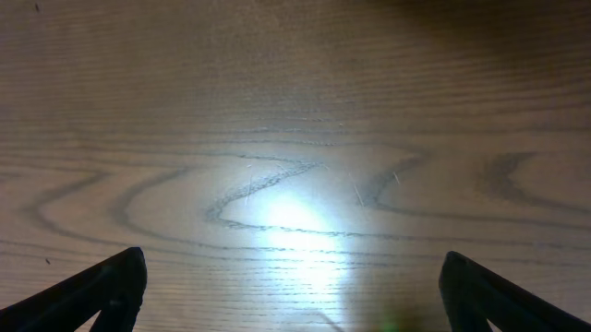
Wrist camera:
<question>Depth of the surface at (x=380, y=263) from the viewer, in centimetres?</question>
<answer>26.2 centimetres</answer>
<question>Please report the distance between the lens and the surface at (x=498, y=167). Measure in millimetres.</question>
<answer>228 millimetres</answer>
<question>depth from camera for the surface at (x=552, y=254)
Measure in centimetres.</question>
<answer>23.9 centimetres</answer>
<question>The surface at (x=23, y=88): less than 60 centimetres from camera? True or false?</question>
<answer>true</answer>
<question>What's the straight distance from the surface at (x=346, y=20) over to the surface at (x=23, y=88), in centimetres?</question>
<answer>28.7 centimetres</answer>
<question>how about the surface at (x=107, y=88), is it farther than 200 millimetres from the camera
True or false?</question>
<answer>true</answer>
